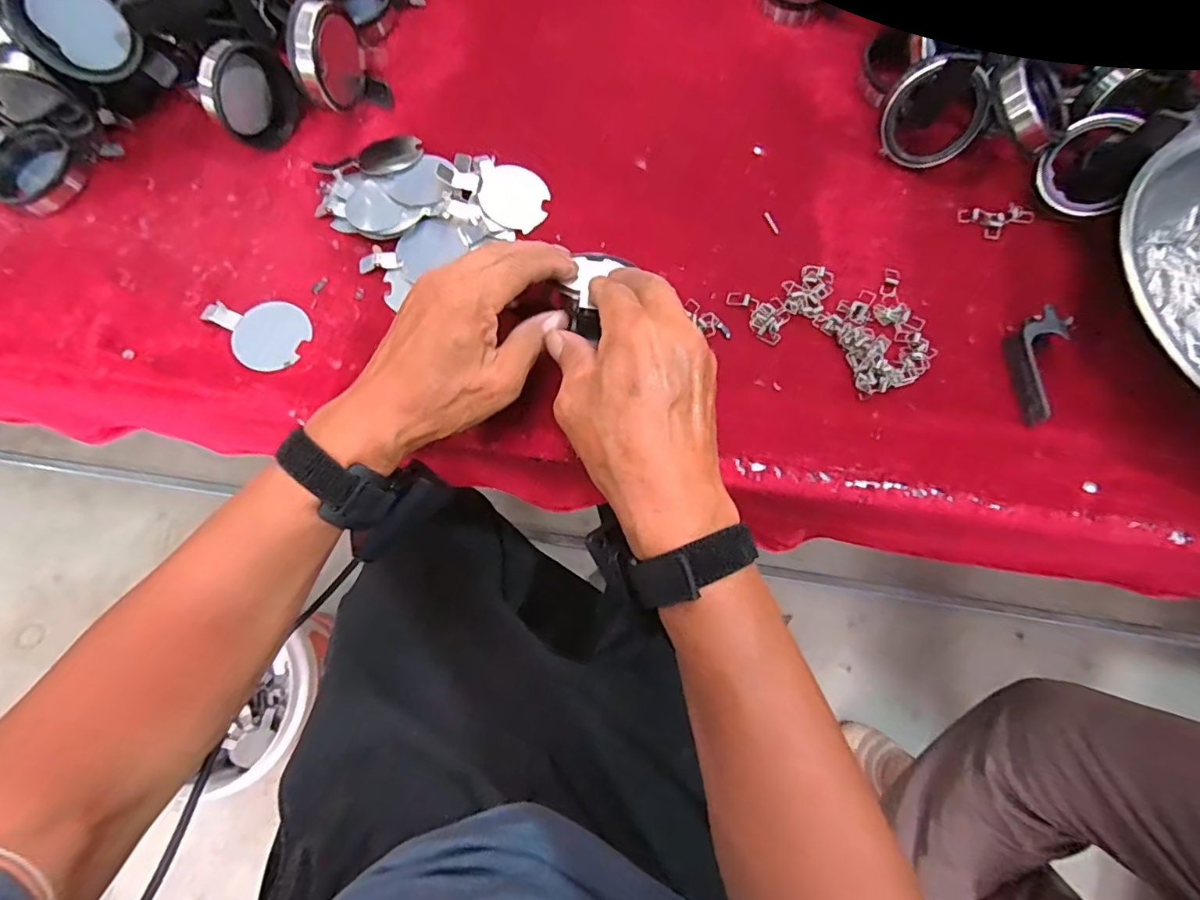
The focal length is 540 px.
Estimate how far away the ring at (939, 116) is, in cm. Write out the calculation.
Opposite edges: (934, 55), (934, 168)
Physical size ≈ 8.3 cm
Apparent size = 168 − 55 = 113 px
Depth = focal length × physical size ÷ apparent size = 540 × 8.3 ÷ 113 = 39.7 cm
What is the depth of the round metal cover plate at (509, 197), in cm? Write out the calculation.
Opposite edges: (513, 164), (513, 231)
Physical size ≈ 5.3 cm
Apparent size = 231 − 164 = 67 px
Depth = focal length × physical size ÷ apparent size = 540 × 5.3 ÷ 67 = 42.7 cm
